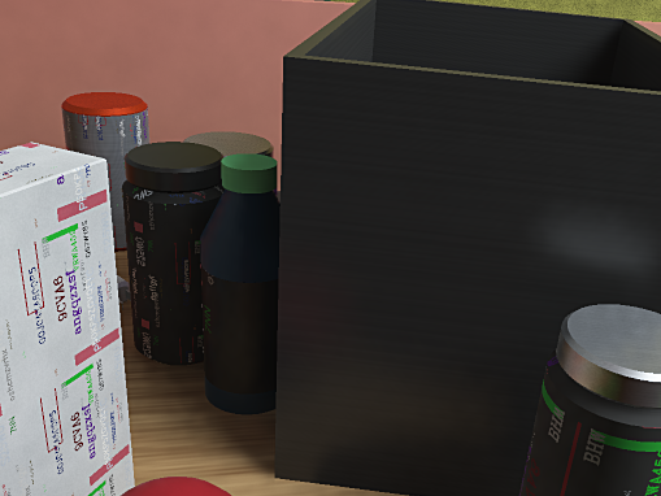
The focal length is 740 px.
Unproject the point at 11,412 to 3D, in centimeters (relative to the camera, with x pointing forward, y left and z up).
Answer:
(29.4, 12.3, -6.4)

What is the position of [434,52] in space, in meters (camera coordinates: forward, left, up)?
(0.580, -0.081, 0.152)

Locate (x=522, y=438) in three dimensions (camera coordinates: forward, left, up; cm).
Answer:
(36.1, -9.6, -9.5)

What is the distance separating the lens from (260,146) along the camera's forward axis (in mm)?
524

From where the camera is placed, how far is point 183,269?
18.03 inches

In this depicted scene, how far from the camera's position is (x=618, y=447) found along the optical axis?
264 millimetres

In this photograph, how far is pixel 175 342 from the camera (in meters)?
0.477

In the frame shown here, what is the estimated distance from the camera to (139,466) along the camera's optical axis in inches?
15.78

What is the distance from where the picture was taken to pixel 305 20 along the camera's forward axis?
0.830 metres

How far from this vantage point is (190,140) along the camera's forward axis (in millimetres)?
525

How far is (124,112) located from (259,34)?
27.2 centimetres

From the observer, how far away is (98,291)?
0.325 m

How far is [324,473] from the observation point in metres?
0.389
